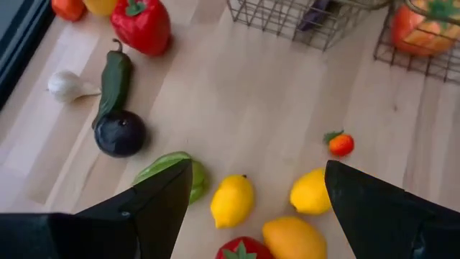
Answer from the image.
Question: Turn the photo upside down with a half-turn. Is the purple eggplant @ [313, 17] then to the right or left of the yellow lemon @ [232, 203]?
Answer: left

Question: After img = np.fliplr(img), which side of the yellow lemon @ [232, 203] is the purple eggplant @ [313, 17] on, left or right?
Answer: left

